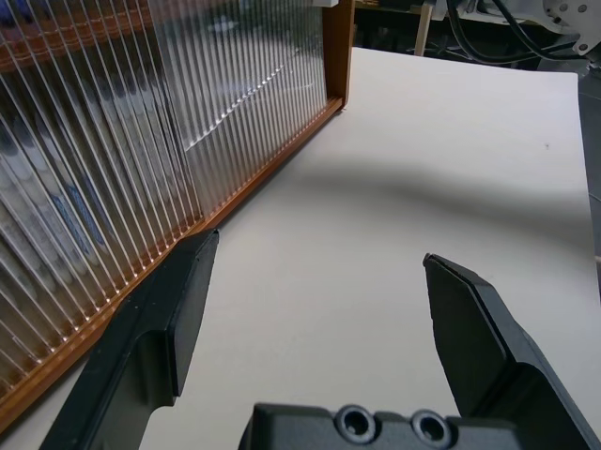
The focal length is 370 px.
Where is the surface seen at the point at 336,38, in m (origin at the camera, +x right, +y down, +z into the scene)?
(0.038, -0.199, 0.388)

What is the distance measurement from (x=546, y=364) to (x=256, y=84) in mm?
259

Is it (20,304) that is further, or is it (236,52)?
(236,52)

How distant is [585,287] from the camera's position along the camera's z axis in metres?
0.243

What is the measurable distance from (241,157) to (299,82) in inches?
4.09

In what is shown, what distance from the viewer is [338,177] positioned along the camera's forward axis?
0.343 meters

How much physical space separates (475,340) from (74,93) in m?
0.179

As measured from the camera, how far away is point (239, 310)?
0.757 feet

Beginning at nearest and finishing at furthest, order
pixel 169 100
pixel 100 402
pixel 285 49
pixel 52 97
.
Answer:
pixel 100 402
pixel 52 97
pixel 169 100
pixel 285 49

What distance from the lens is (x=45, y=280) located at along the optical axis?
0.559 ft

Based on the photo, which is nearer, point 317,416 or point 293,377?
point 317,416

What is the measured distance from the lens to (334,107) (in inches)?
16.45

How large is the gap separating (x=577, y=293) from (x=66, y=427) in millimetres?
285

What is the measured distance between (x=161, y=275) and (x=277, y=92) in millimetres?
259

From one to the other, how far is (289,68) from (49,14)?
200 millimetres

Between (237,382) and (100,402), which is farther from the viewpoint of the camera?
(237,382)

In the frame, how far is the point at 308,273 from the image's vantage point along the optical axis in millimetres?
254

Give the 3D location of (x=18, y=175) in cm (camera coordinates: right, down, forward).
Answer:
(-11.4, -2.1, 14.7)

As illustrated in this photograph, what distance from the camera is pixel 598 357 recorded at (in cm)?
20.5

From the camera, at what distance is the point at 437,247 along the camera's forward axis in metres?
0.272

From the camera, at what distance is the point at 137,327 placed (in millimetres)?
67

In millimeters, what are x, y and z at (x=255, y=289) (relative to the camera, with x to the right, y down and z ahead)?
(-29, 42, 244)

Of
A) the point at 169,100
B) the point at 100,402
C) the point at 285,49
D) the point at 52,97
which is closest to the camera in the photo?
the point at 100,402
